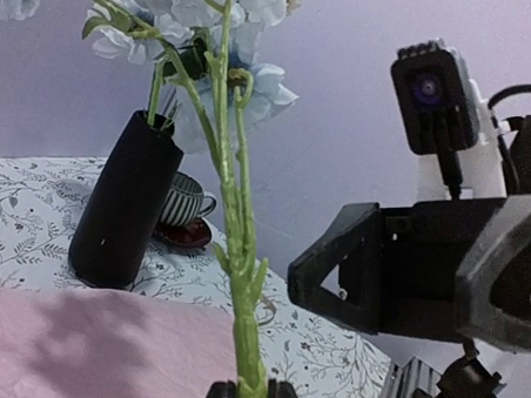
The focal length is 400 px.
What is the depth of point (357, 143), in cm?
72.4
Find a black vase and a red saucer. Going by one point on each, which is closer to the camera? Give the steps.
Black vase: at (125, 206), depth ≈ 43.2 cm
Red saucer: at (195, 235), depth ≈ 68.2 cm
Comparison: 43.2 < 68.2
Answer: black vase
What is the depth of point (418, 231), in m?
0.184
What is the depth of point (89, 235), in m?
0.444
